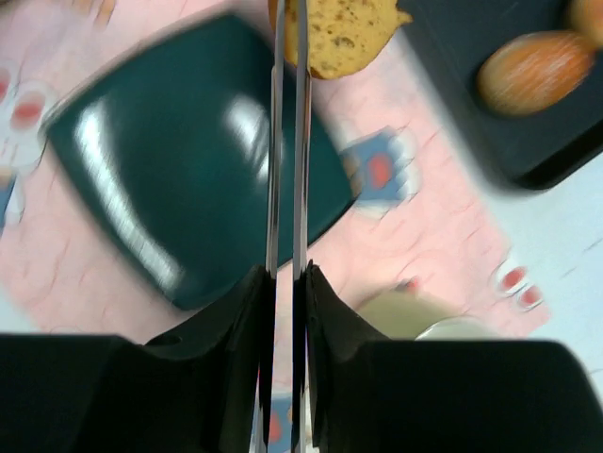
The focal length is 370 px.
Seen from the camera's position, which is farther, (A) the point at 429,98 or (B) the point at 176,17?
(A) the point at 429,98

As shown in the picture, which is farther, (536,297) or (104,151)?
(536,297)

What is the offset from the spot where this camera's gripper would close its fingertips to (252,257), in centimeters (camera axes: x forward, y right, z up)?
(13.2, -3.1, -0.2)

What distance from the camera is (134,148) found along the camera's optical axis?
26.3 centimetres

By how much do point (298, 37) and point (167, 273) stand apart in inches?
7.33

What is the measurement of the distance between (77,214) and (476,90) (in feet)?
1.106

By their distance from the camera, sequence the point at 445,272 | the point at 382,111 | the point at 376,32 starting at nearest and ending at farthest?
the point at 376,32, the point at 382,111, the point at 445,272

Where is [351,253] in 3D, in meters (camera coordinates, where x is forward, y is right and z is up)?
(0.310, 0.042, -0.018)

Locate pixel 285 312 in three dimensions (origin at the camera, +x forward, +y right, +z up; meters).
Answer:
(0.307, -0.013, -0.067)

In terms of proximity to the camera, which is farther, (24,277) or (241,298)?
(24,277)

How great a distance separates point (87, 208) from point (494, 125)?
13.11 inches

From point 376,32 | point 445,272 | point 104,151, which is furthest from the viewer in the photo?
point 445,272

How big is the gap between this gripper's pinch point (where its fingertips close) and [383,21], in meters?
0.137

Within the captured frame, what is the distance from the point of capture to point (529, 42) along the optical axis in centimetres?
27.8

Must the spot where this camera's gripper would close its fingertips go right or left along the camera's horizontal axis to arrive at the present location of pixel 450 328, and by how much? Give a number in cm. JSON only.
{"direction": "right", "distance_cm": 9.1}

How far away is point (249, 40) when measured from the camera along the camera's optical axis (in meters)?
0.264

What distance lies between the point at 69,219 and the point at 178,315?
111 millimetres

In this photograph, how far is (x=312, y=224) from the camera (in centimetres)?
28.3

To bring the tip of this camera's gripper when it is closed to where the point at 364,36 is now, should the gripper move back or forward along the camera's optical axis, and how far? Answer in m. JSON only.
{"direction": "forward", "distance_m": 0.035}

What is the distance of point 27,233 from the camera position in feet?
0.905

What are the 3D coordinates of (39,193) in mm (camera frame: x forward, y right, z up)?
(274, -197, 29)

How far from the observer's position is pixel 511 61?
0.913 ft

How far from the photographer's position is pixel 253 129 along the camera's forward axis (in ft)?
0.893

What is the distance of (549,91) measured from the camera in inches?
11.04

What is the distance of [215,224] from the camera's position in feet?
0.904

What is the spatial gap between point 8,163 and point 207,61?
16.6 cm

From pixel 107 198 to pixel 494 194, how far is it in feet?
1.032
